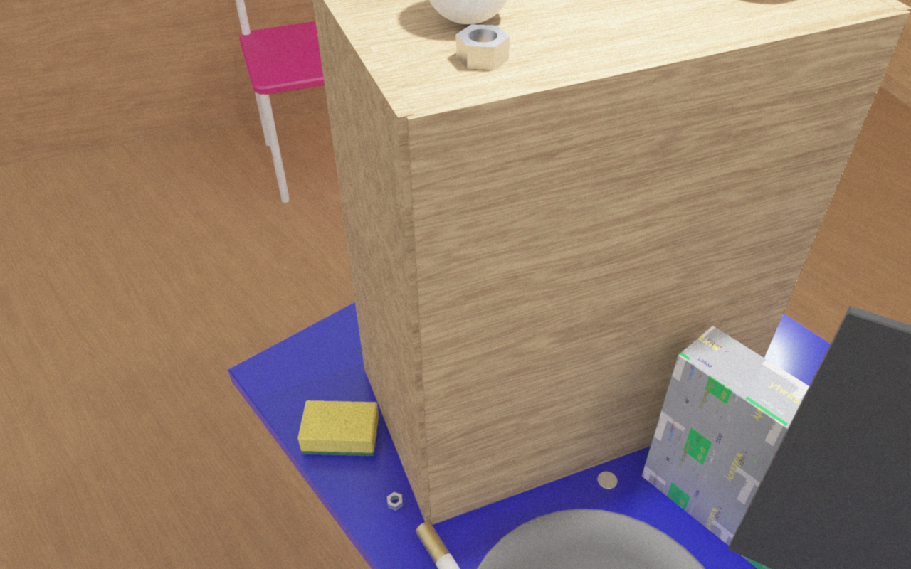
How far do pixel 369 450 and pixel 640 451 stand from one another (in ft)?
1.041

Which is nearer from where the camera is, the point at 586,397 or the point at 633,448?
the point at 586,397

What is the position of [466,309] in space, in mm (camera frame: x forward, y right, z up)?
(617, 9, -20)

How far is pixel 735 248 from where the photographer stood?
702 mm

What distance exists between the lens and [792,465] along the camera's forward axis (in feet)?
1.990

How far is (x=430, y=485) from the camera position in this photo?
776mm

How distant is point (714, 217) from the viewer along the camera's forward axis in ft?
2.163

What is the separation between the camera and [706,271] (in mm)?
708

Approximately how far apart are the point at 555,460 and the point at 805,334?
42.7 centimetres

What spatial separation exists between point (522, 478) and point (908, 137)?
286.3 cm

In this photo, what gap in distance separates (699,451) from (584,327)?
0.653ft

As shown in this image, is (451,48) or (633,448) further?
(633,448)

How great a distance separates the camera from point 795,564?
0.683m

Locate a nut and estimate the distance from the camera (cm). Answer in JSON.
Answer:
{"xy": [482, 47], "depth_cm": 51.1}

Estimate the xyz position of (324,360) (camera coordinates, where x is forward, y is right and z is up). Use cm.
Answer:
(100.2, -17.2, -10.0)

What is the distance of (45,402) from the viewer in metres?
2.093

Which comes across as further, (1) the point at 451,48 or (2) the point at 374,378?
(2) the point at 374,378

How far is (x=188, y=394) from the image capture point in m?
2.109
